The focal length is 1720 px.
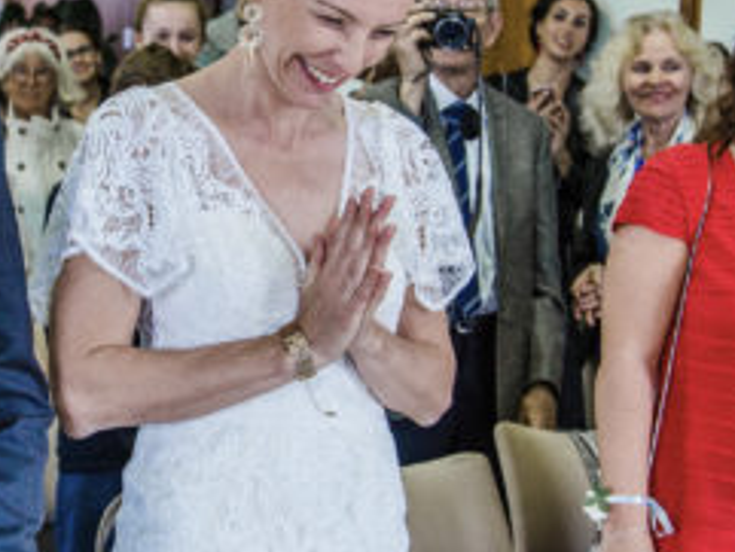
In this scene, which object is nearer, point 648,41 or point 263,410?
point 263,410

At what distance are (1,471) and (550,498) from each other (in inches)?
45.0

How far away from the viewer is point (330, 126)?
2178mm

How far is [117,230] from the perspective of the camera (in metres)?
2.01

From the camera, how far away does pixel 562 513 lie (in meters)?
2.70

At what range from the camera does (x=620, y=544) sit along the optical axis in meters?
2.44

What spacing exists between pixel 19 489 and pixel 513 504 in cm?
106

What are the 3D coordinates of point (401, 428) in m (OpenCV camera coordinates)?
(0.08, 0.36, 4.01)

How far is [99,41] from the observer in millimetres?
6671

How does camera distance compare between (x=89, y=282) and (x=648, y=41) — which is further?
(x=648, y=41)

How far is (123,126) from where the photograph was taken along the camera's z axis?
2.06m

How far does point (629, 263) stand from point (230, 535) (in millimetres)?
847

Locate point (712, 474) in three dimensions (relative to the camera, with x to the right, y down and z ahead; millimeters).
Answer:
(496, 285, 2466)

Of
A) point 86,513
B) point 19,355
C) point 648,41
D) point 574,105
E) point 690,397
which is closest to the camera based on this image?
point 19,355

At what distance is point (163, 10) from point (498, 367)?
64.3 inches

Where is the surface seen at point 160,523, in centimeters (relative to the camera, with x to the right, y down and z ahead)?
(-24, 29, 201)

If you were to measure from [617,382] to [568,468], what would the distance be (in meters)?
0.27

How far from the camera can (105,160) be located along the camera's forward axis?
2038mm

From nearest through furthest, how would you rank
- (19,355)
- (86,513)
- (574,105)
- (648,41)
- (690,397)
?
(19,355), (690,397), (86,513), (648,41), (574,105)

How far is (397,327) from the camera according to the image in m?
2.21

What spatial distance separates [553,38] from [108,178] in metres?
3.91

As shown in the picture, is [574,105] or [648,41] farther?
[574,105]

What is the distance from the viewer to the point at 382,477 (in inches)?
82.9
